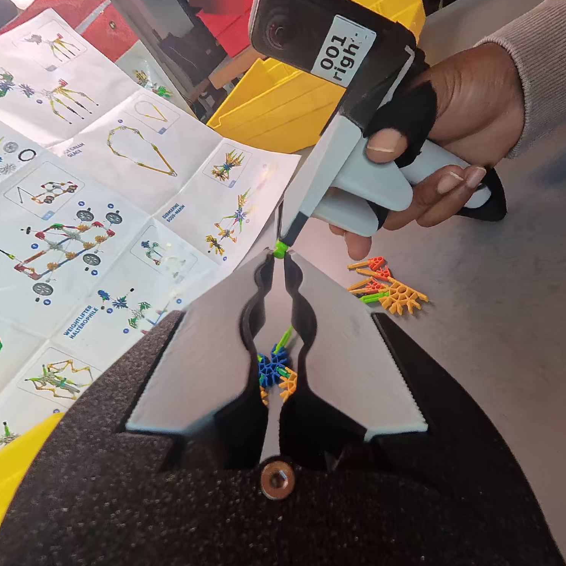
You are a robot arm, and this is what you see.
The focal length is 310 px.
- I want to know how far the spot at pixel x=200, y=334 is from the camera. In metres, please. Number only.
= 0.088
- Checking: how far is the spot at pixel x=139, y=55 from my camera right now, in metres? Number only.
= 0.519
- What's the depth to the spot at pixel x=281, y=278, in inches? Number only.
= 13.2
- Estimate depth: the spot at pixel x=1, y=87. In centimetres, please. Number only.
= 38.2
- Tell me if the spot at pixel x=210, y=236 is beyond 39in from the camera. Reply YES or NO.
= NO
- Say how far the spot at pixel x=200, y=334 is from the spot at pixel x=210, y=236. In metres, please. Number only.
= 0.363
